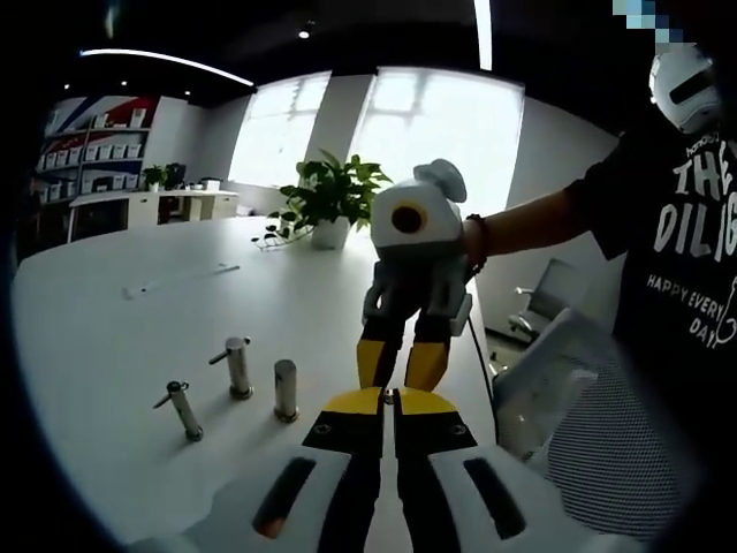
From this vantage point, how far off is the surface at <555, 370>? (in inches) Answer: About 10.1 inches from the camera.
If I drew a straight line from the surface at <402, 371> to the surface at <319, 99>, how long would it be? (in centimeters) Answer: About 369.8 centimeters, straight-line.
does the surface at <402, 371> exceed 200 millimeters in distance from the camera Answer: yes
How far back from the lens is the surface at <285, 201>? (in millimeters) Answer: 3137 millimeters from the camera.
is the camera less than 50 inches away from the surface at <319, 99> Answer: no
